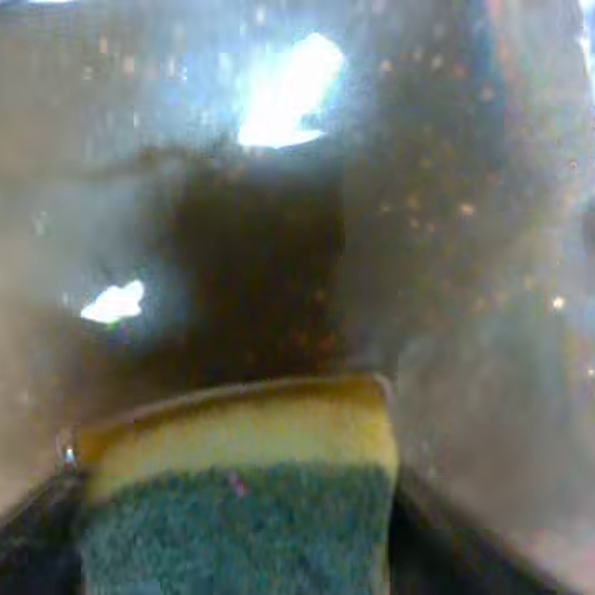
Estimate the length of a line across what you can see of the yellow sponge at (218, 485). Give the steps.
Actual span ≈ 4.7 cm
Opposite edges: (86, 485), (395, 485)
Span in pixels = 395 − 86 = 309 px
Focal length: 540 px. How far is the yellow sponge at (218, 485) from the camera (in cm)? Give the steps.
Distance from the camera = focal length × actual span ÷ span in pixels = 540 × 4.7 ÷ 309 = 8.2 cm
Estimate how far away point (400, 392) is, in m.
0.101
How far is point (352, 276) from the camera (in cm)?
9.8
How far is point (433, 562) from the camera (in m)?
0.071
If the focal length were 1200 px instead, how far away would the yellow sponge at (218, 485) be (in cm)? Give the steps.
Distance from the camera = focal length × actual span ÷ span in pixels = 1200 × 4.7 ÷ 309 = 18.3 cm
